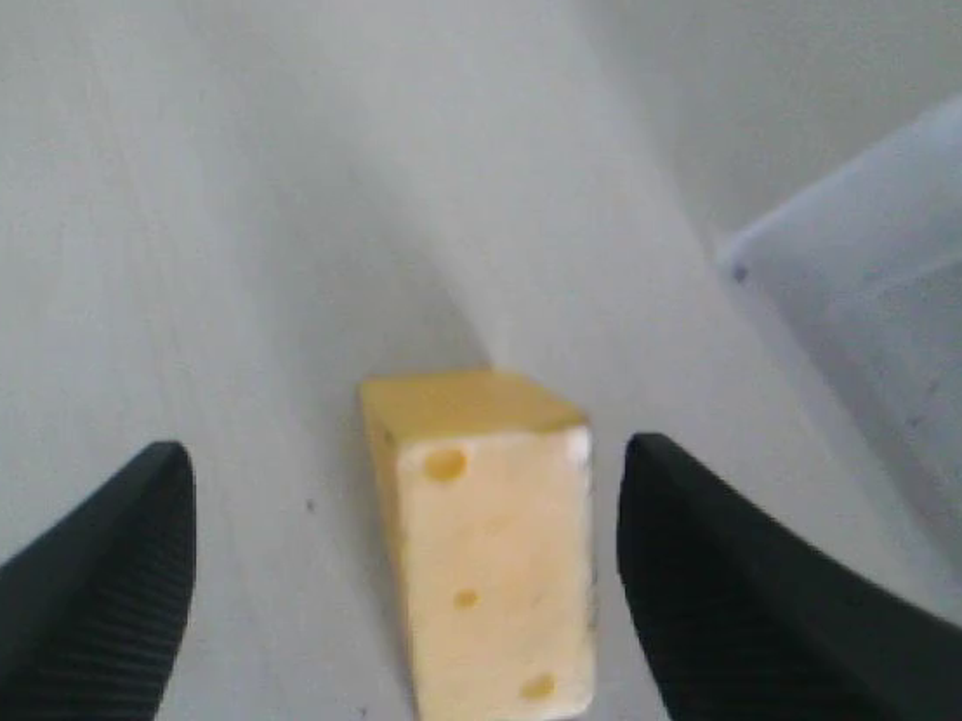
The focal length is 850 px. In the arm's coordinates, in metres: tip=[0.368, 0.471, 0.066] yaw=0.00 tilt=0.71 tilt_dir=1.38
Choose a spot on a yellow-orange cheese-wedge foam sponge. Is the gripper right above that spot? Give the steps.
Yellow-orange cheese-wedge foam sponge: pixel (497, 581)
Spot straight below the gripper: (361, 515)
Gap right in the picture: about 0.019 m
Gap up in the picture: about -0.011 m
Picture right, in the arm's axes = (cos(yaw), sin(yaw)) = (cos(0.00), sin(0.00)) = (1.000, 0.000)
Picture up, in the arm's axes = (-sin(yaw), cos(yaw)) = (0.000, 1.000)
Move = gap right * picture right + gap up * picture up = 0.019 * (1.000, 0.000) + (-0.011) * (0.000, 1.000) = (0.019, -0.011) m
Target = tip + move = (0.368, 0.471) + (0.019, -0.011) = (0.387, 0.460) m
Length of the move = sqrt(0.019^2 + (-0.011)^2) = 0.022 m
Lined up (within 0.02 m)? 0.022 >= 0.02, so no
